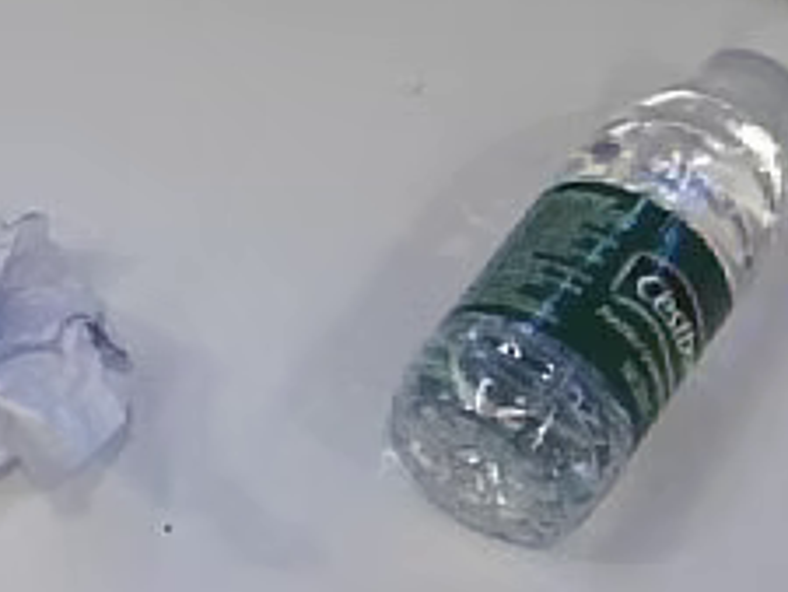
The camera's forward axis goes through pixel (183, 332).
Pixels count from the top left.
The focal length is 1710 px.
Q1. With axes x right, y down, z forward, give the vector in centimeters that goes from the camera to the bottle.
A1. (9.6, 0.4, 42.5)

